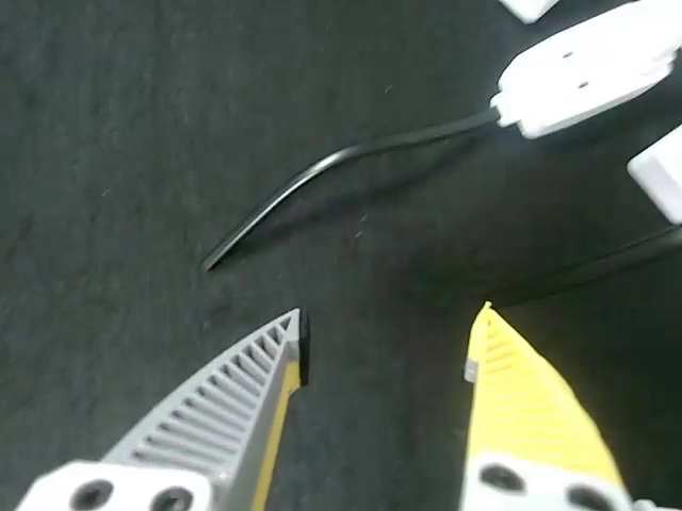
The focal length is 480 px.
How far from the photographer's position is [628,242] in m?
0.180

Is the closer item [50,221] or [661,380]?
[661,380]

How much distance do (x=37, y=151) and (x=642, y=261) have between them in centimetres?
23.8

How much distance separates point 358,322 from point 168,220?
0.084 meters

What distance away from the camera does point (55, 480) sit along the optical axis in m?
0.071

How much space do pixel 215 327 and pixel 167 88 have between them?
0.098 metres

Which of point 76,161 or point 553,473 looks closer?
point 553,473

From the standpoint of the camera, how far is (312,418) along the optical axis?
179mm

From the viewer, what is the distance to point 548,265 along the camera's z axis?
0.591 feet

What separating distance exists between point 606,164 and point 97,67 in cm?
20.5

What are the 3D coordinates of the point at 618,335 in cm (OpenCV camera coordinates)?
(10.5, 3.1, 17.6)

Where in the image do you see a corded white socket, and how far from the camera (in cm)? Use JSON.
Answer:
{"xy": [586, 72], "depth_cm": 16.7}

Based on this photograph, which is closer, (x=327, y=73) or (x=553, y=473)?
(x=553, y=473)

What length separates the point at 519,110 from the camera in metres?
0.176

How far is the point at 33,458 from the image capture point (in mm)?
185

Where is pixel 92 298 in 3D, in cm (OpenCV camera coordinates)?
(-9.2, 1.9, 19.0)

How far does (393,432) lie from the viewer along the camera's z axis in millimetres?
177

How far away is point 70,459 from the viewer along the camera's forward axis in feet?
0.602
